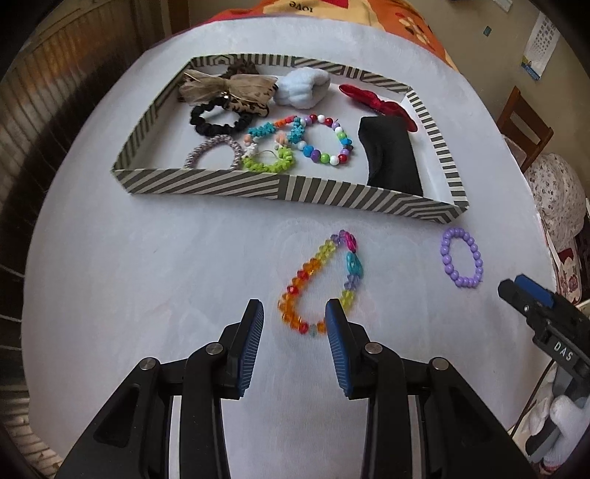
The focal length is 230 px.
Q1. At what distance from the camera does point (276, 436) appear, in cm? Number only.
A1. 12.1

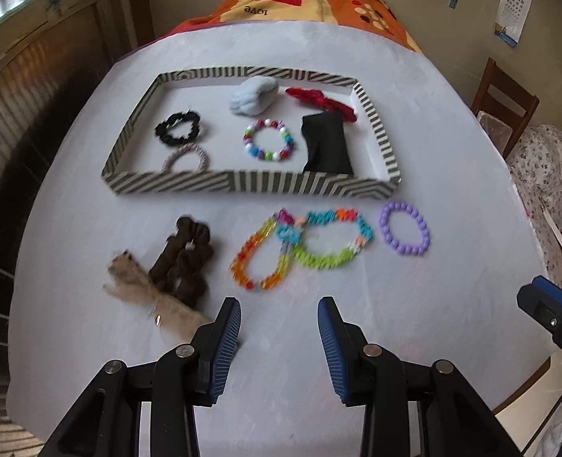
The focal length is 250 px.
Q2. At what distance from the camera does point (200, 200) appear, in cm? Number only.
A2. 24.8

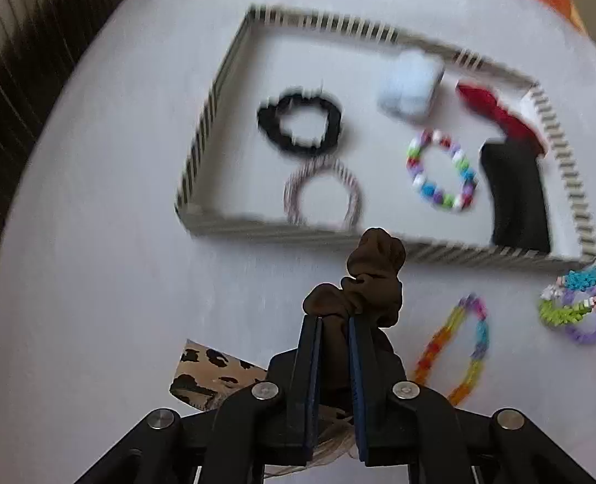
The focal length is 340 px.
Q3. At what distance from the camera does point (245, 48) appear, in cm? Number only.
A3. 27.5

